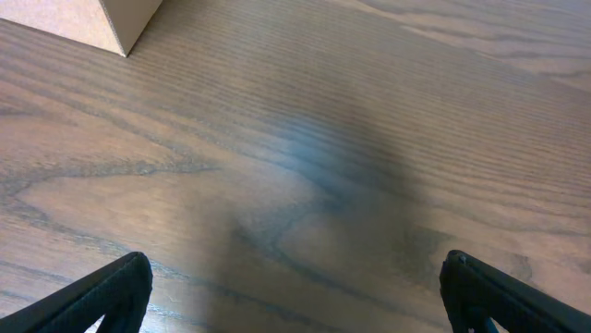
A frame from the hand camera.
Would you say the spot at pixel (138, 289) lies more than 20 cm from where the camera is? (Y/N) N
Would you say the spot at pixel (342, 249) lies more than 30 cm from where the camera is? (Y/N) N
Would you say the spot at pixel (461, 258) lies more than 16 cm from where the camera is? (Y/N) N
